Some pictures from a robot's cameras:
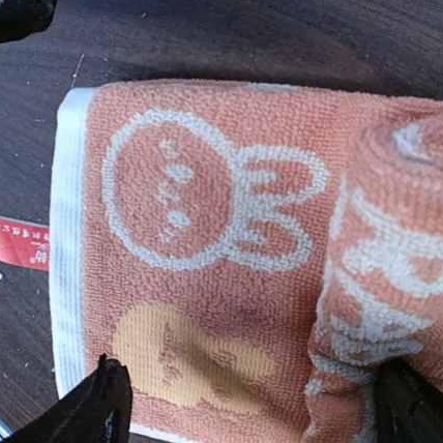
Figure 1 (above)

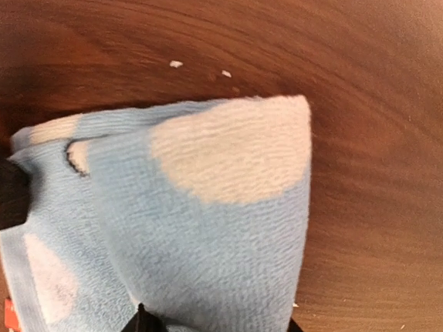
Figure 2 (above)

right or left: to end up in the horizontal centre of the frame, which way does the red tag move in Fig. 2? Right.
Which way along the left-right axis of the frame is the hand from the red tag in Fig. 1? Right.
